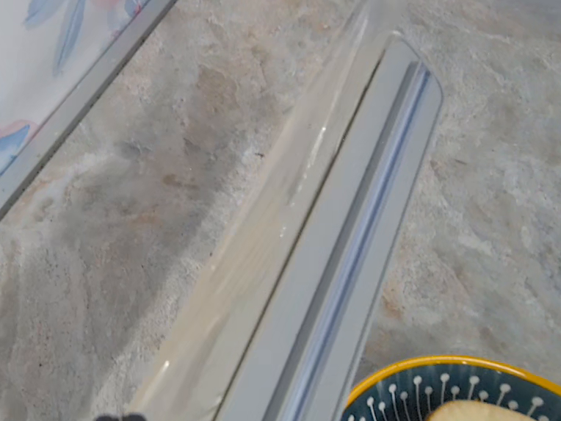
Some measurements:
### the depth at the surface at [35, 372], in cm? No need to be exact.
31 cm

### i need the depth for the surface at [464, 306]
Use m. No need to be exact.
0.41 m

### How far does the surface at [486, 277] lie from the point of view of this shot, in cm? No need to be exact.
42 cm

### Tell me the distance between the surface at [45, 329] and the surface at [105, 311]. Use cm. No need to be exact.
4 cm

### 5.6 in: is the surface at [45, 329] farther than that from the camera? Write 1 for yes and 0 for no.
1

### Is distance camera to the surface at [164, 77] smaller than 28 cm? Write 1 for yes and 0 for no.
0

